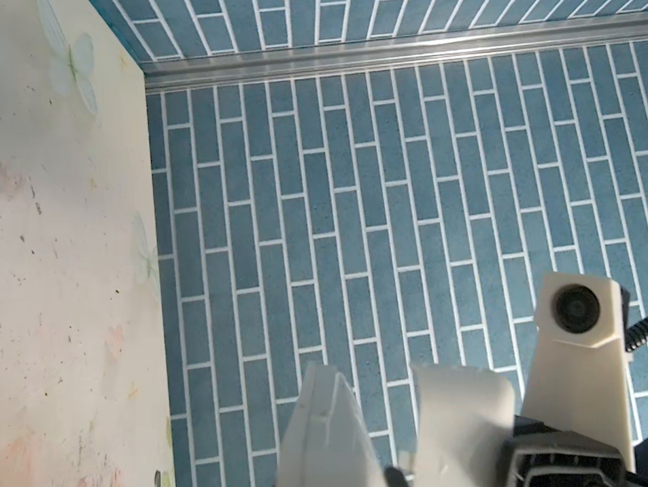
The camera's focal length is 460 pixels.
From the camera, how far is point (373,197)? I'd say 70.3 cm.
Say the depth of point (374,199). I'd say 70.3 cm.
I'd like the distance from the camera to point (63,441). I'd say 36.0 cm.
